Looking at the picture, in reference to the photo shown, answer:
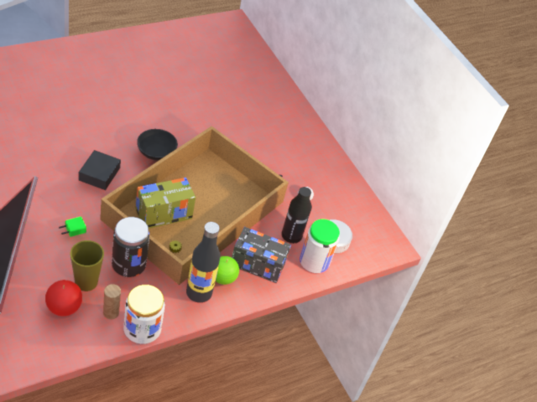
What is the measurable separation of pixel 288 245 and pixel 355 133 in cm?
44.0

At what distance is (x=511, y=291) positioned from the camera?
306.7cm

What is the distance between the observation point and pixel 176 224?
6.765 ft

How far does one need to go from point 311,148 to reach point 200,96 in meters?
0.347

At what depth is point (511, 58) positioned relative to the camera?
4024mm

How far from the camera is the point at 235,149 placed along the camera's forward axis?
217.9 cm

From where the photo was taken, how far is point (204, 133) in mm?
2183

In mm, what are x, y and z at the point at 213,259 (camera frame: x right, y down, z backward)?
(-117, 124, -1824)

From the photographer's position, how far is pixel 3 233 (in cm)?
180.7

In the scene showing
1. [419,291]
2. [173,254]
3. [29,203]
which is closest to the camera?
[29,203]

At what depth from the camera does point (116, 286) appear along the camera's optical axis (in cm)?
181.7

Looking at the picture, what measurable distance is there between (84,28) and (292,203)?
195.6cm

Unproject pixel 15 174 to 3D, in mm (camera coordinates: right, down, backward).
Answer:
(-615, -64, -2082)

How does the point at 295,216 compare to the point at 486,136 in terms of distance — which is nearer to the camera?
the point at 486,136

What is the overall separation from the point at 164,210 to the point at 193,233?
93 mm

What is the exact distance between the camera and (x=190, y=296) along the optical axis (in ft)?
6.306

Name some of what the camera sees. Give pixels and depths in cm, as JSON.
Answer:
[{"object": "box", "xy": [260, 255], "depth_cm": 195.4}]

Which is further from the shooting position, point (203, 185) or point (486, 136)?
point (203, 185)
